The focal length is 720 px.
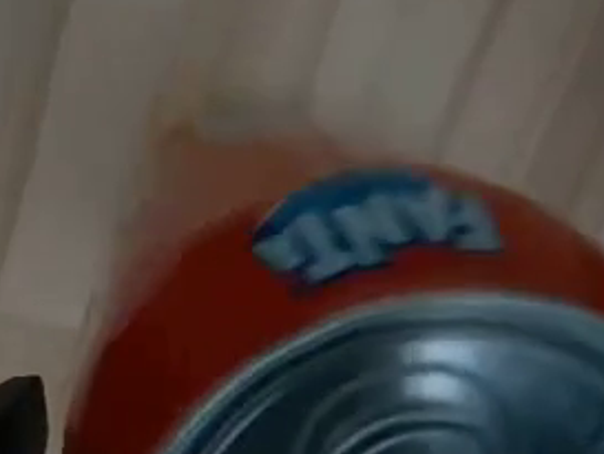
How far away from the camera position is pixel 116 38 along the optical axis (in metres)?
0.158

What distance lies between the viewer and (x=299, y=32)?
165mm

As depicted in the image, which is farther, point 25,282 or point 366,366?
point 25,282

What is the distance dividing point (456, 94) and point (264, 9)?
49 mm

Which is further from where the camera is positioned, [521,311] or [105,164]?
[105,164]

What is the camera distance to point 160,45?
160mm

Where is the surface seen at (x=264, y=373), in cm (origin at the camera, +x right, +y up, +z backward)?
(-0.3, -1.1, -5.3)

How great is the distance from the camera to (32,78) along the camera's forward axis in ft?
0.513

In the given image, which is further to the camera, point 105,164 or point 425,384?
point 105,164

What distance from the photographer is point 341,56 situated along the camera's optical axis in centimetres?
16.8

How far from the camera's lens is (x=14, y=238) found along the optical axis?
0.163m

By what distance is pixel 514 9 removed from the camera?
0.173 metres

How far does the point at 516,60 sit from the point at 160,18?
0.271 feet

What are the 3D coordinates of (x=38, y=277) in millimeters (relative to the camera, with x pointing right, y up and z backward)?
(-63, -12, -166)

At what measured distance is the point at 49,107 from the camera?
0.520ft

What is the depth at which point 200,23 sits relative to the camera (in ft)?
0.527

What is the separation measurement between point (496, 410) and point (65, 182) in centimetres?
12.9

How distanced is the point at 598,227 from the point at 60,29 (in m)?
0.139

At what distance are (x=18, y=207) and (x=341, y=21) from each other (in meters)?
0.085

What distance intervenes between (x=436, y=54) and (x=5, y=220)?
0.107m

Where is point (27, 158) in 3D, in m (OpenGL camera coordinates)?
(-0.063, 0.016, -0.160)
